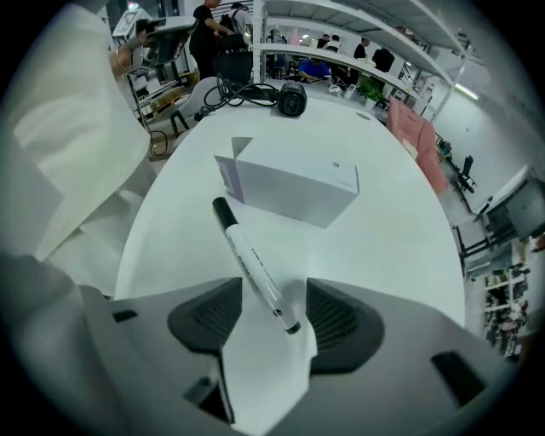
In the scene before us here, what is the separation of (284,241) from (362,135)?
0.317 metres

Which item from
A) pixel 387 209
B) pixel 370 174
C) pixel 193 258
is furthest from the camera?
pixel 370 174

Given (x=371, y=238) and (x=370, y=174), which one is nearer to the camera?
(x=371, y=238)

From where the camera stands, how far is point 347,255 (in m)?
0.125

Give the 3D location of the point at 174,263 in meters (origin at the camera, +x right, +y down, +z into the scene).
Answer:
(-0.107, 0.053, 0.115)

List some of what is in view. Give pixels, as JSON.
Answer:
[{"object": "marker", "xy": [252, 264]}, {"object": "hair dryer", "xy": [290, 99]}, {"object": "box", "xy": [290, 183]}]

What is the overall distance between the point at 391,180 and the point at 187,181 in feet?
1.109

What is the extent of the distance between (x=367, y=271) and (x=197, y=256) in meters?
0.183

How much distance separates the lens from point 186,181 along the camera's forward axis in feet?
0.536

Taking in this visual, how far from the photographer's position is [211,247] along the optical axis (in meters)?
0.127

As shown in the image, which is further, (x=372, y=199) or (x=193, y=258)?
(x=372, y=199)

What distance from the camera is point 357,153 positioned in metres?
0.204

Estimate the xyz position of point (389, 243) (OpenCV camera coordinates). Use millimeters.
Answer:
(149, 36, 129)

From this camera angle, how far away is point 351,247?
129 millimetres

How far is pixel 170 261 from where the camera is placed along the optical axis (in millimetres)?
115

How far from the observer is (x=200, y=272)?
0.113 metres

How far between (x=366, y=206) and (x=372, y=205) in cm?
1.2

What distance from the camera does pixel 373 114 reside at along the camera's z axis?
0.870 meters
